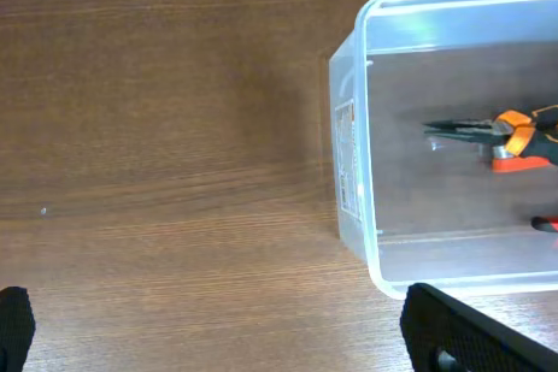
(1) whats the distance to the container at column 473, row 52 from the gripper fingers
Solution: Approx. 34.2 centimeters.
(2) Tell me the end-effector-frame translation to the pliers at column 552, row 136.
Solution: Right: 26.2 centimeters; down: 4.0 centimeters; forward: 21.5 centimeters.
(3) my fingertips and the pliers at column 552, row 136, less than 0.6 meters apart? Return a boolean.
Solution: True
